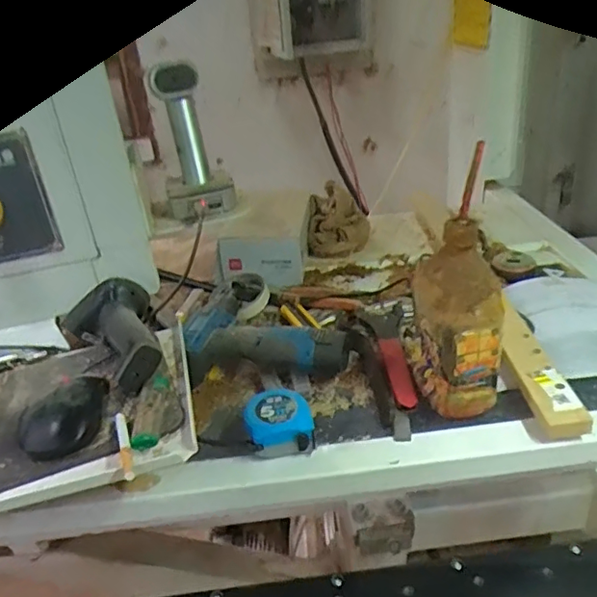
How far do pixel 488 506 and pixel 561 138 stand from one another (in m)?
0.848

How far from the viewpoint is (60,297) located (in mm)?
654

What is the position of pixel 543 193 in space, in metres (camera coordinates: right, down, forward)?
(0.586, -0.252, 1.382)

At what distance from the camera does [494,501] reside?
1.009 m

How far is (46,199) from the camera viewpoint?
54.2 centimetres

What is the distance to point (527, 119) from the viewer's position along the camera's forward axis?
1.315 metres

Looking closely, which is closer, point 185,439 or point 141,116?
point 185,439

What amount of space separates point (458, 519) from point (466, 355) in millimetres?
600

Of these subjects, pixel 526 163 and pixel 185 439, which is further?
pixel 526 163

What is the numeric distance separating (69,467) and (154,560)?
733mm

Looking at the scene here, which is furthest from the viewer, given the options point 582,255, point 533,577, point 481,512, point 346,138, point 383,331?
point 346,138

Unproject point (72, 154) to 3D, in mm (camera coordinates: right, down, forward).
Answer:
(-220, -140, 563)

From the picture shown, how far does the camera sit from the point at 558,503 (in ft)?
3.328

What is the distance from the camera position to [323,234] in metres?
0.908

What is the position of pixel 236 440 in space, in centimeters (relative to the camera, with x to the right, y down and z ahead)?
(-6.5, 14.8, 60.4)

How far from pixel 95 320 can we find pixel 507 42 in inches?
33.91

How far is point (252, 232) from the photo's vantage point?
0.839m

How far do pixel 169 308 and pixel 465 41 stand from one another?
0.781 m

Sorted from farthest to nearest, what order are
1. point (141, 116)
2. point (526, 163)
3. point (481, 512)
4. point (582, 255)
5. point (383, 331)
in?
point (141, 116)
point (526, 163)
point (481, 512)
point (582, 255)
point (383, 331)

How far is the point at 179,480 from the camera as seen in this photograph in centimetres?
56.1

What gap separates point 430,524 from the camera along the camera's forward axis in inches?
39.79

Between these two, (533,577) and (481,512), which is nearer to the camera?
(533,577)

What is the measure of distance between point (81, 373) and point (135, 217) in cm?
21.8
